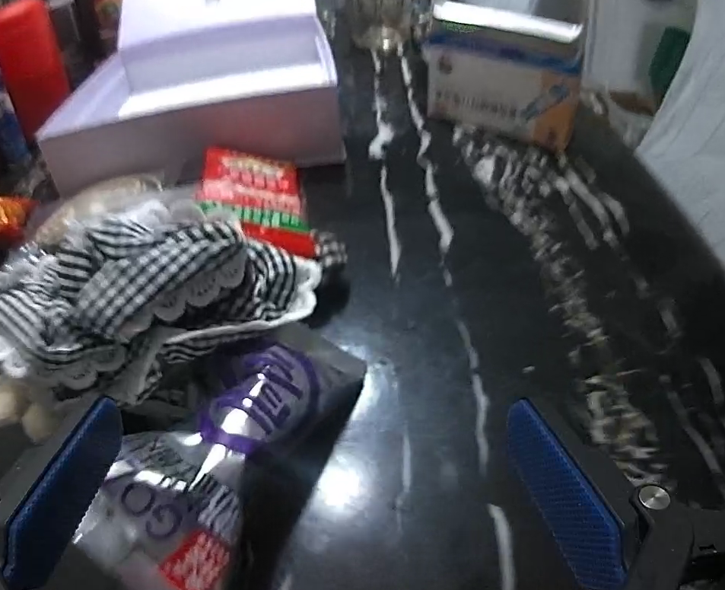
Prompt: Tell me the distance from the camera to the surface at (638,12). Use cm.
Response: 156.7

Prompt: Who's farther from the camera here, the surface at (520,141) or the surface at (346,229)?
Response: surface at (520,141)

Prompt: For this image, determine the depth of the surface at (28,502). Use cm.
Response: 6.2

